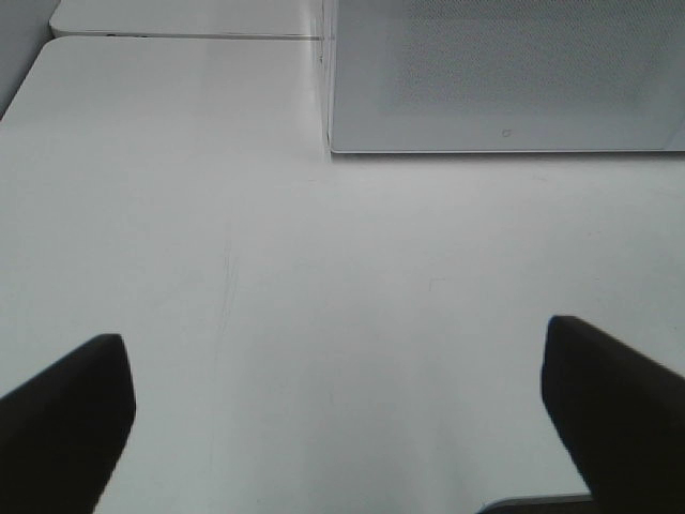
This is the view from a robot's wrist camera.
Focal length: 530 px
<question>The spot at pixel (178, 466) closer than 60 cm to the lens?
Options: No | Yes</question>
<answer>Yes</answer>
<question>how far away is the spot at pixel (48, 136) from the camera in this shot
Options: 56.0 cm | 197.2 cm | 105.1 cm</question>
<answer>56.0 cm</answer>
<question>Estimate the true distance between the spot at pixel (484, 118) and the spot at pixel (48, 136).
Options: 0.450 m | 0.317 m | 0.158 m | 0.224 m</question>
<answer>0.450 m</answer>
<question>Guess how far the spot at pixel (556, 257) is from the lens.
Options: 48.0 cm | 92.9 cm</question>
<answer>48.0 cm</answer>
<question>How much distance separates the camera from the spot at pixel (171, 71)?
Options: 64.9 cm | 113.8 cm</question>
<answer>64.9 cm</answer>
